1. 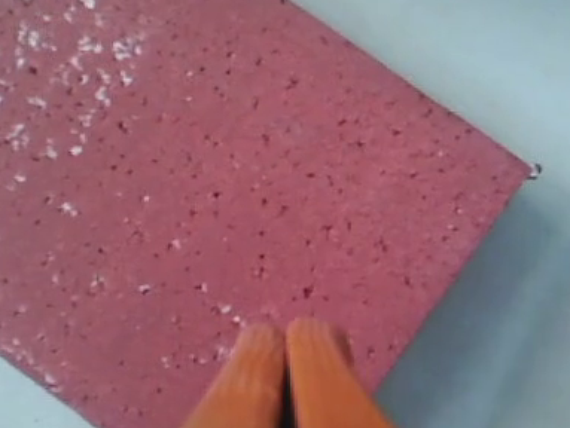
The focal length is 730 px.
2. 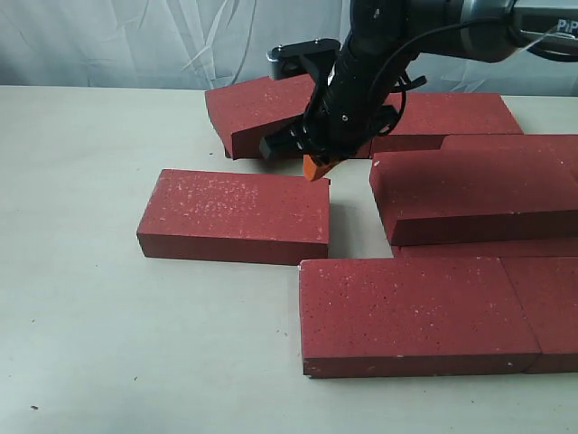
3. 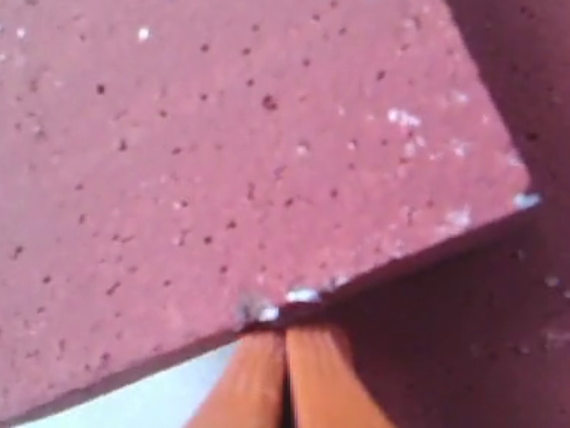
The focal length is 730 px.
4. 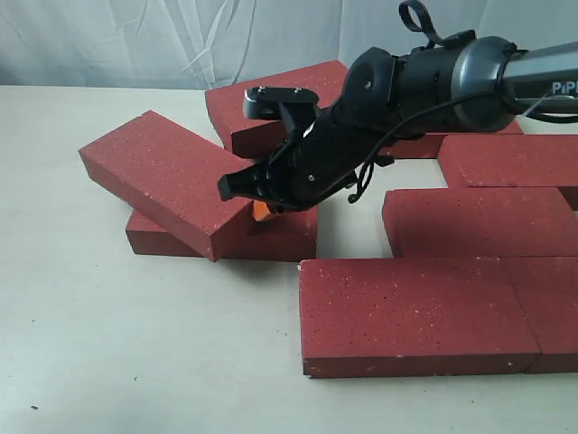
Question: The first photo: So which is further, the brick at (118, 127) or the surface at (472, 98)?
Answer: surface at (472, 98)

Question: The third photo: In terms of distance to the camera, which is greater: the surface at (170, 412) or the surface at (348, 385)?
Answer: surface at (170, 412)

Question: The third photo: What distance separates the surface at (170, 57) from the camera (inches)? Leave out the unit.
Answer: 4.7

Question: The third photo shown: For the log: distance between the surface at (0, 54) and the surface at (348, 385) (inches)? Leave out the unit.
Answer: 3.3

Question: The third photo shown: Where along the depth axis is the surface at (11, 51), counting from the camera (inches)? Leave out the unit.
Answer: 5.1

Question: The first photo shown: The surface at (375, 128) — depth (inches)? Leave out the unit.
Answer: 7.2

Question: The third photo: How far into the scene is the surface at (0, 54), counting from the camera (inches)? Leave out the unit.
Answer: 5.1

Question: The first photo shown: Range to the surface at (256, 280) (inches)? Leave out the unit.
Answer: 7.4

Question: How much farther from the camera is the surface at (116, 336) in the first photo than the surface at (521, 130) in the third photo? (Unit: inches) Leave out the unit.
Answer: 1.6

